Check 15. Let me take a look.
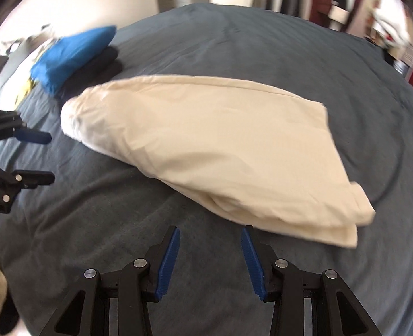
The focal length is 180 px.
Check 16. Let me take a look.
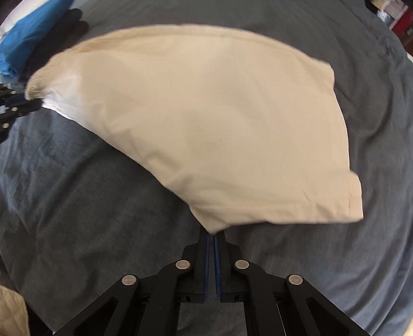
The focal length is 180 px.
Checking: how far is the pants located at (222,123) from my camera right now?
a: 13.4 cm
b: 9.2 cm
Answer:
a: 13.4 cm
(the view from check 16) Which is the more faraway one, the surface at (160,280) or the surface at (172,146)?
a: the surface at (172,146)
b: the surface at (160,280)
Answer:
a: the surface at (172,146)
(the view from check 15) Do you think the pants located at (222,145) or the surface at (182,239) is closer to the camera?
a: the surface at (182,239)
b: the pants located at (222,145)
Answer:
a: the surface at (182,239)
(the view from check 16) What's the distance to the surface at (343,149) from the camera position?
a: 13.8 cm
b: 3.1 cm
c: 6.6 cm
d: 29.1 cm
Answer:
a: 13.8 cm
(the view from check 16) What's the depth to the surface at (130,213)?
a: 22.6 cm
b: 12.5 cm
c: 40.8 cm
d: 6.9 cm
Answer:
b: 12.5 cm
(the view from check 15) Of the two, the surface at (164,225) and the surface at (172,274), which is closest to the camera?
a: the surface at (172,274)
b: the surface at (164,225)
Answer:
a: the surface at (172,274)
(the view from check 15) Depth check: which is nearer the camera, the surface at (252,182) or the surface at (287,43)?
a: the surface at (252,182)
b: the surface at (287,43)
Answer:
a: the surface at (252,182)
